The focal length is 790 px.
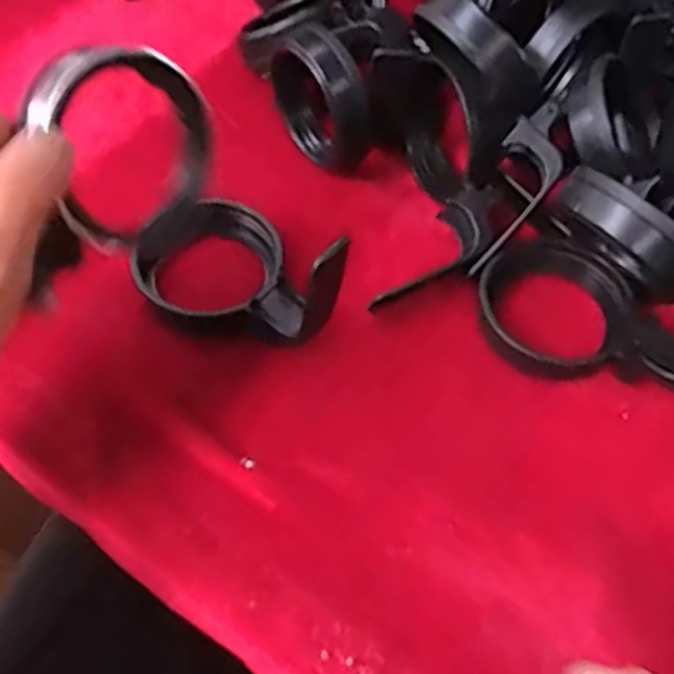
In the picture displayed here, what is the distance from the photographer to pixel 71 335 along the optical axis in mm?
352

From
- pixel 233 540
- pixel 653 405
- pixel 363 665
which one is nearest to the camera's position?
pixel 363 665

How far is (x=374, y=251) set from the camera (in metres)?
0.41

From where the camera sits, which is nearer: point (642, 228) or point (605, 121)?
point (642, 228)

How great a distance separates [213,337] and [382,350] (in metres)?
0.08

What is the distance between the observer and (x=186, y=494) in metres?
0.33

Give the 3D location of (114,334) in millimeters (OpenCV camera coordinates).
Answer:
(-100, -1, 355)

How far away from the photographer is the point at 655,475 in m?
0.34

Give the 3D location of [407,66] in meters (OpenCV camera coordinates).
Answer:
(0.037, -0.141, 0.432)

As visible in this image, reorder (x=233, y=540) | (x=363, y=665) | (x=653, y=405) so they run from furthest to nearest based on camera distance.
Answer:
(x=653, y=405) > (x=233, y=540) > (x=363, y=665)

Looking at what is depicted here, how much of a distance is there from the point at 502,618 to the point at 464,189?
7.93 inches

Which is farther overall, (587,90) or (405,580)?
(587,90)

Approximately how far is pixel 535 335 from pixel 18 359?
0.803 feet

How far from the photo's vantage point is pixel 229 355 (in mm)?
359

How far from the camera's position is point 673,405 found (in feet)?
1.18

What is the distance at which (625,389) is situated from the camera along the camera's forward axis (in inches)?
14.27

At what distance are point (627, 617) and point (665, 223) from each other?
0.16 meters

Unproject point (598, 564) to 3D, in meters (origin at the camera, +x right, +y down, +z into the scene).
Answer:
(0.106, 0.093, 0.320)

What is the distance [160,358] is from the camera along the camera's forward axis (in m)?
0.35

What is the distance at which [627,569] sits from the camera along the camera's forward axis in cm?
31.8

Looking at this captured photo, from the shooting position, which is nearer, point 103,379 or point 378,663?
point 378,663

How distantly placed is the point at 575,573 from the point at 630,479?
51 millimetres

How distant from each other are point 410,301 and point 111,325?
13.8cm
